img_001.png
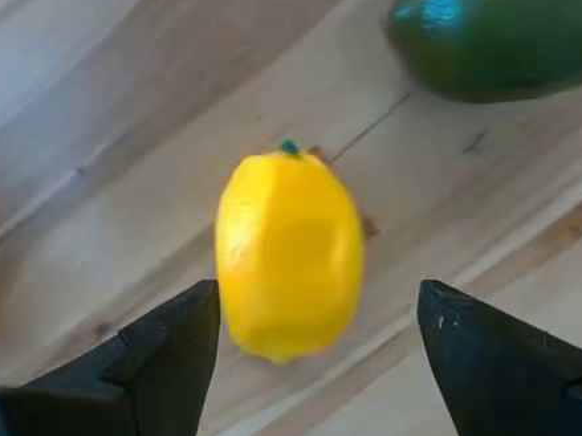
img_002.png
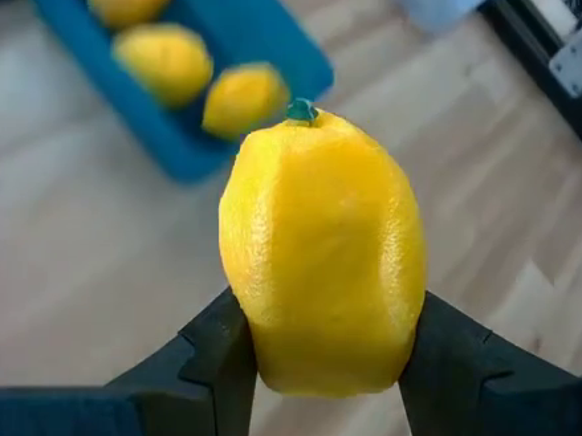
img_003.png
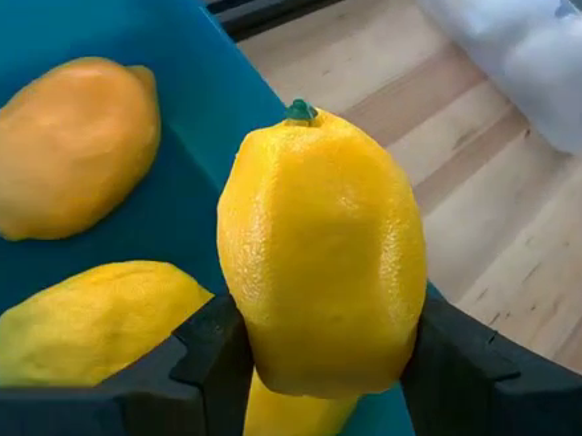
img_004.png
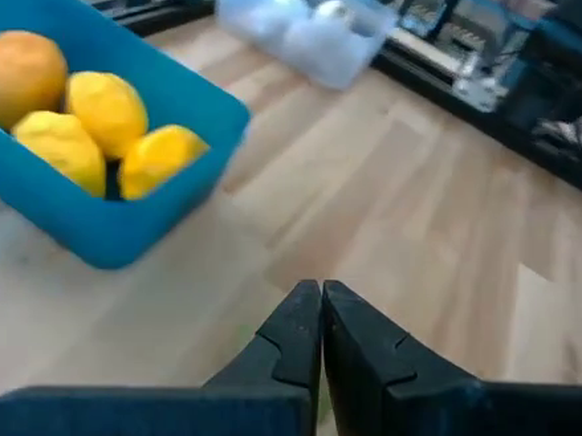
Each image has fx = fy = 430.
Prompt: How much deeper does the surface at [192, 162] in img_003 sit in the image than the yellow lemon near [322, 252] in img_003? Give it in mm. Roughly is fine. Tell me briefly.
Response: Roughly 121 millimetres.

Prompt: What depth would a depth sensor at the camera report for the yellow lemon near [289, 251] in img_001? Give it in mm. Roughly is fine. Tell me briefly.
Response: Maybe 121 millimetres.

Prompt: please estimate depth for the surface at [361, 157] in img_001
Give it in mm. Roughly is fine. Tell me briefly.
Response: Approximately 162 millimetres.

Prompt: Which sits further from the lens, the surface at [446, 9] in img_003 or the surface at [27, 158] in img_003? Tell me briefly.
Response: It's the surface at [446, 9] in img_003.

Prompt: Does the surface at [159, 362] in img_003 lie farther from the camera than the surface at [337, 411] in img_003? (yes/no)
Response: No.

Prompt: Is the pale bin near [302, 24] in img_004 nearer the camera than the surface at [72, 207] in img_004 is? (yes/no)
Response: No.

